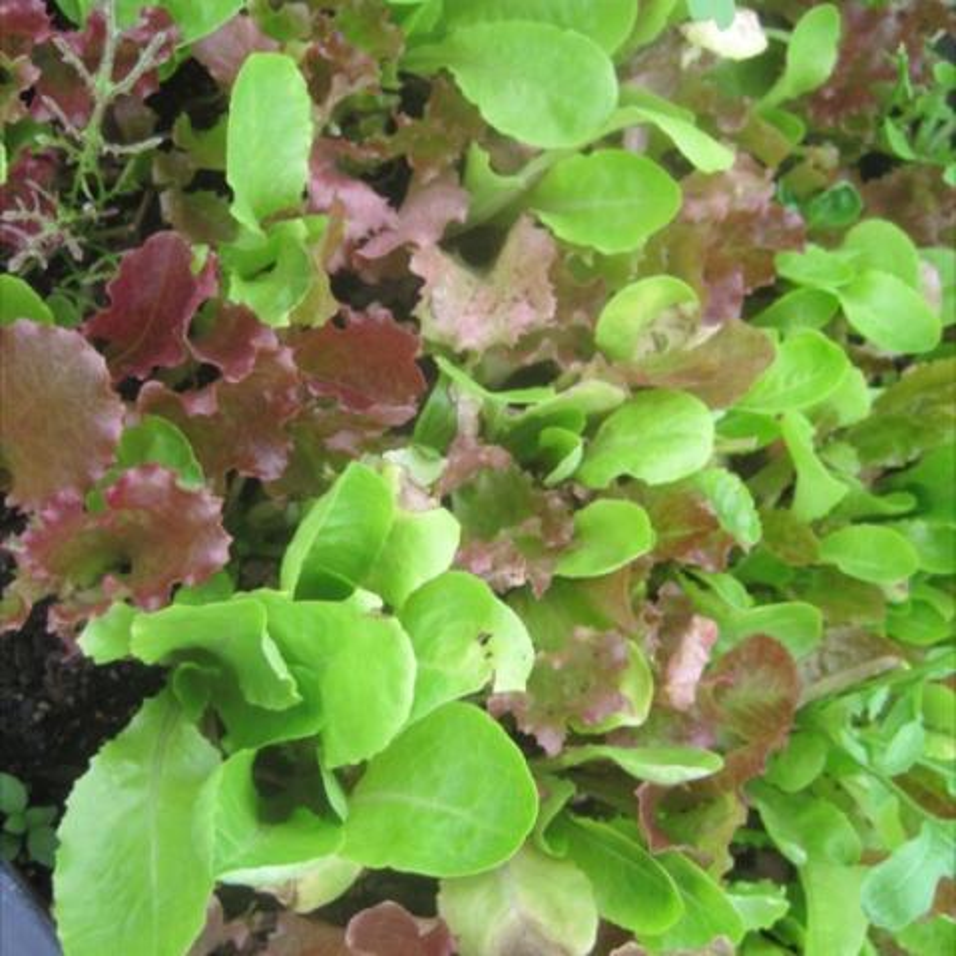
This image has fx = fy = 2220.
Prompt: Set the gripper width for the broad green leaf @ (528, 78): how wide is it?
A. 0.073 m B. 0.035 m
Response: B. 0.035 m

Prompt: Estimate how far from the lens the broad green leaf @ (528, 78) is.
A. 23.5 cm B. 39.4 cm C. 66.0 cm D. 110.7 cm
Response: C. 66.0 cm

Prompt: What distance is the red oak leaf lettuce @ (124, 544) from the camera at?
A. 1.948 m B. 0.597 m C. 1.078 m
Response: B. 0.597 m

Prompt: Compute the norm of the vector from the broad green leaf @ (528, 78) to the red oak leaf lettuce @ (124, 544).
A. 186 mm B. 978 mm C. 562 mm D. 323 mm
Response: A. 186 mm

